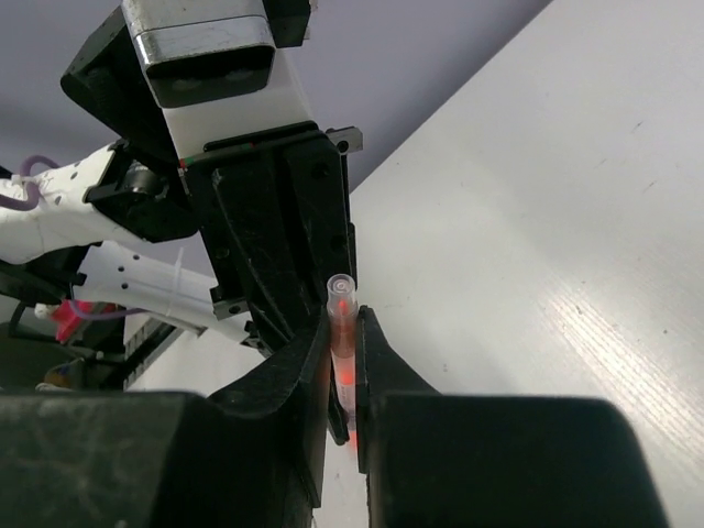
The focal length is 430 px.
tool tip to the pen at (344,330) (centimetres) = 1.6
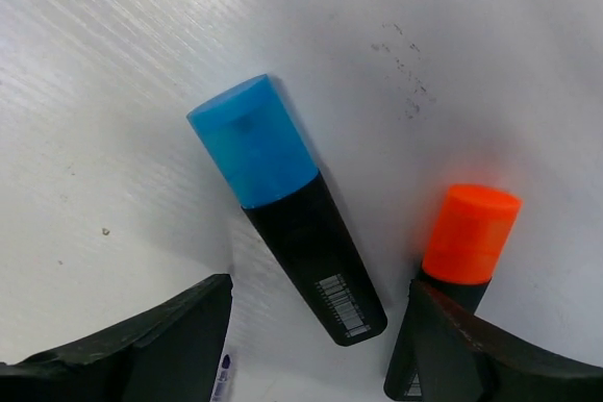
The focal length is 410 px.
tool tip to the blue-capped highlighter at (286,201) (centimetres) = 3.9
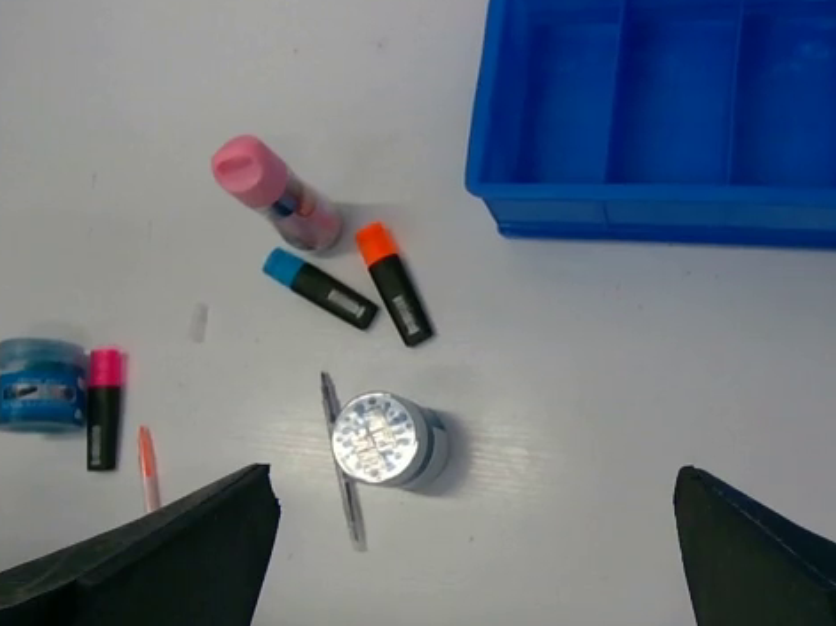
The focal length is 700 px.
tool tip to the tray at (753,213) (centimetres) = 37.4
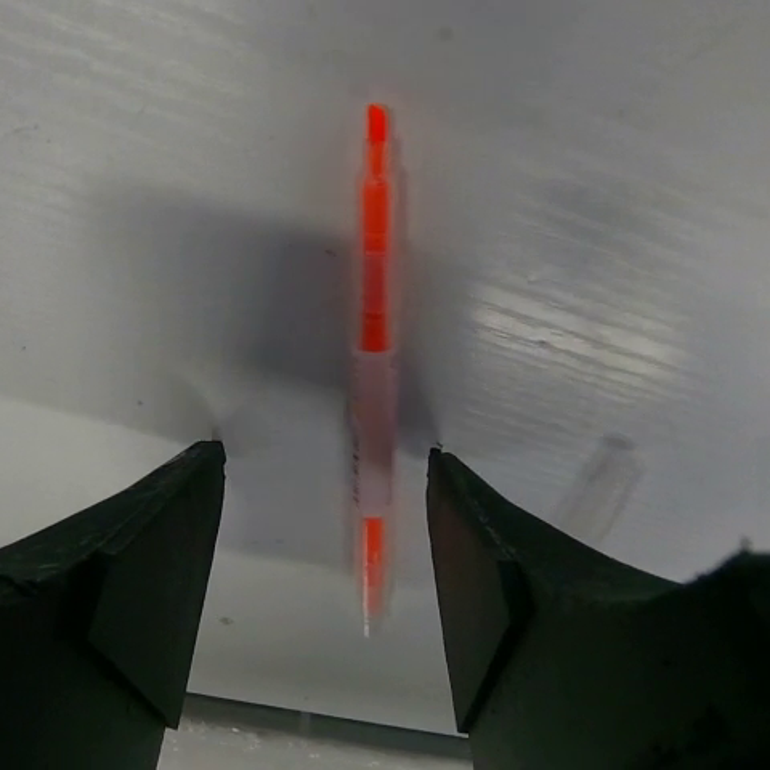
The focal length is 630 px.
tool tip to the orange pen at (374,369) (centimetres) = 2.6
